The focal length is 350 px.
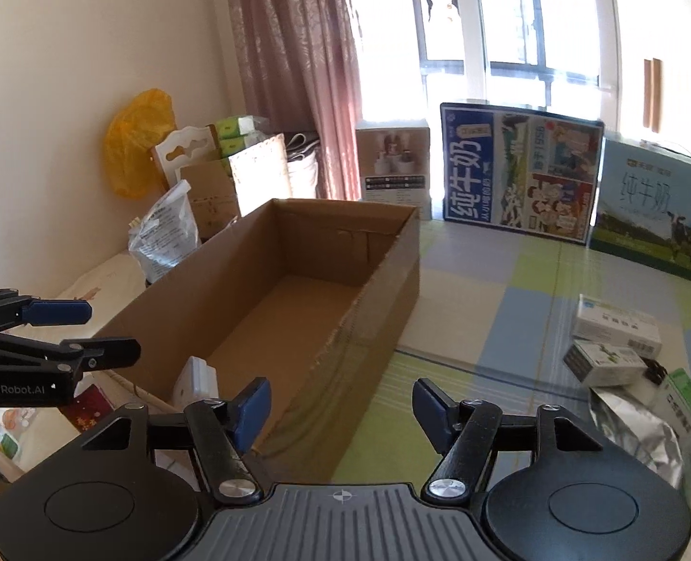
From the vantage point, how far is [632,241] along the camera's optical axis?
46.1 cm

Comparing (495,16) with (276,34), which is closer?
(495,16)

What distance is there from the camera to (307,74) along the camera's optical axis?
4.842 ft

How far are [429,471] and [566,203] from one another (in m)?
0.485

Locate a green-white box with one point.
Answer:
(690, 401)

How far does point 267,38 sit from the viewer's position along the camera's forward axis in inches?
60.56

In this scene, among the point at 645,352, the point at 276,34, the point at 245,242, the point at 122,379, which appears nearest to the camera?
the point at 122,379

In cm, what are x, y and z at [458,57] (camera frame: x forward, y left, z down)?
(150.5, -57.4, -114.0)

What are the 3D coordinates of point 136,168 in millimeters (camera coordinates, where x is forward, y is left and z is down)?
(1256, 862, -476)

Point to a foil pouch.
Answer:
(640, 428)

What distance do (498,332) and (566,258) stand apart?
0.233 meters

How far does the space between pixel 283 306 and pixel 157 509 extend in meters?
0.442

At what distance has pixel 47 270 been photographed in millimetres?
1169

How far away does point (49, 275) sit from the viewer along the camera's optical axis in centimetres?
118.0

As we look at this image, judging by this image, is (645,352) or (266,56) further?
(266,56)

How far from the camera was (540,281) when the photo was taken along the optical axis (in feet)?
1.539

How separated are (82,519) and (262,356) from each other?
0.380 m

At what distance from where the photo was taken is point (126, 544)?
35 mm

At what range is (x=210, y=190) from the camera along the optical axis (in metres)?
1.151
